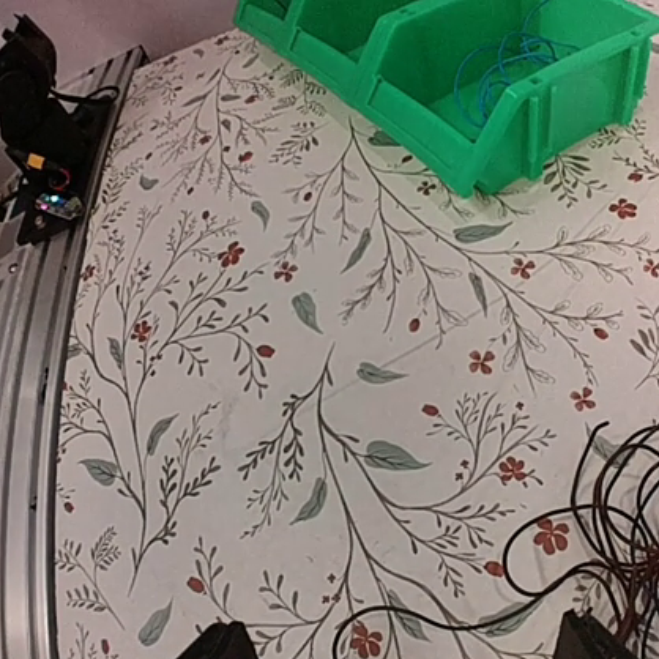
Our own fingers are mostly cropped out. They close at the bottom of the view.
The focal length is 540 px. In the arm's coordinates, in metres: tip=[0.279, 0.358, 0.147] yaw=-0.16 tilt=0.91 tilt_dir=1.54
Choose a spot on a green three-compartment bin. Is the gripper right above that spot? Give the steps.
Green three-compartment bin: at (388, 54)
Where the gripper would land: (453, 632)
Offset right in the picture ≈ -0.012 m
Offset up in the picture ≈ 0.328 m
Picture right, in the arm's axes = (cos(yaw), sin(yaw)) = (cos(-0.16), sin(-0.16)) = (0.987, -0.159)
Picture up, in the arm's axes = (-sin(yaw), cos(yaw)) = (0.159, 0.987)
Move = offset right × picture right + offset up × picture up = -0.012 × (0.987, -0.159) + 0.328 × (0.159, 0.987) = (0.040, 0.326) m
New position = tip + move = (0.279, 0.358) + (0.040, 0.326) = (0.319, 0.684) m
Length of the move = √(0.040² + 0.326²) = 0.328 m
Lined up (within 0.02 m)? 0.328 ≥ 0.02, so no
